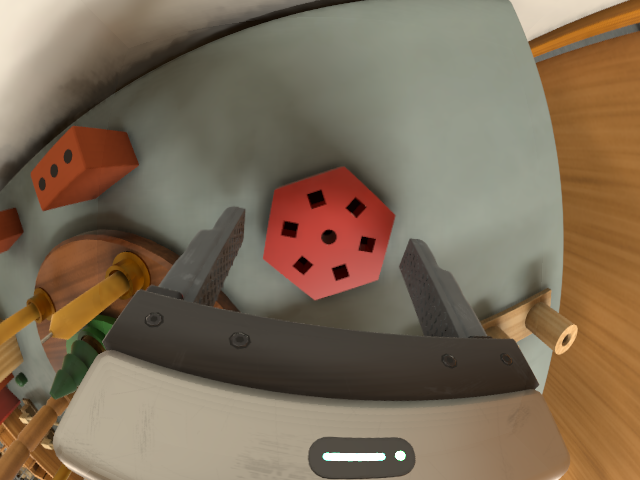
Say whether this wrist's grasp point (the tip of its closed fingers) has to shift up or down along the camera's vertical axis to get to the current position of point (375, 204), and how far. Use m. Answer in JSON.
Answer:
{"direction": "up", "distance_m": 0.019}

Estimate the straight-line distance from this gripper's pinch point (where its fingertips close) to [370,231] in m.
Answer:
0.025

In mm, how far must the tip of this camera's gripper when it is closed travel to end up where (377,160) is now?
60

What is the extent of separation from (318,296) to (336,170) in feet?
0.240

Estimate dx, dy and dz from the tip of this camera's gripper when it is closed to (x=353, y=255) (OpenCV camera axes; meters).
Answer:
(0.015, 0.009, 0.007)

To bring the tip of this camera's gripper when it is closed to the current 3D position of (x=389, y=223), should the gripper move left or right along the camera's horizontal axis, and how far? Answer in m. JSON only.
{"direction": "right", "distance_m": 0.035}

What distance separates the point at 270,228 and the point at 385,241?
65 mm

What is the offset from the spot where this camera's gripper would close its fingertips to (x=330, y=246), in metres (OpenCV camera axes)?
(0.002, 0.004, 0.005)

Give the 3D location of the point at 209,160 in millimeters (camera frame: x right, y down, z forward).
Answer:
(-69, -50, 164)

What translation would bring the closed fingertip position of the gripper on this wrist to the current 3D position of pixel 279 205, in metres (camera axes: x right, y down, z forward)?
(-0.025, -0.018, -0.002)

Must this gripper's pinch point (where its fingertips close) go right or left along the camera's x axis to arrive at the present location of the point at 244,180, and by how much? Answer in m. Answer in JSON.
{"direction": "left", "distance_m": 0.050}

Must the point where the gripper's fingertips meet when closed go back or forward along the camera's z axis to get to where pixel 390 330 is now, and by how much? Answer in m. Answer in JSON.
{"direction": "forward", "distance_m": 0.046}

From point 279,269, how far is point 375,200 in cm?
6.6

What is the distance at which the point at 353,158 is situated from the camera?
16.7 cm

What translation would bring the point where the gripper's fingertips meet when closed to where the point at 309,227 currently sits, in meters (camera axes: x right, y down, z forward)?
(-0.009, -0.006, 0.002)

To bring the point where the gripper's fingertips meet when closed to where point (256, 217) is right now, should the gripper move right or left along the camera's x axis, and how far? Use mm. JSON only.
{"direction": "left", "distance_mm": 43}

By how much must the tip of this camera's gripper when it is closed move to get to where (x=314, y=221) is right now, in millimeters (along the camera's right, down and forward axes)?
(-7, -9, 1)

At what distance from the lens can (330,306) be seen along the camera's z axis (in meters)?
0.191

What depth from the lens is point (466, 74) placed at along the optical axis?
0.154 meters

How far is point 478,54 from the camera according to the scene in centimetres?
14.9
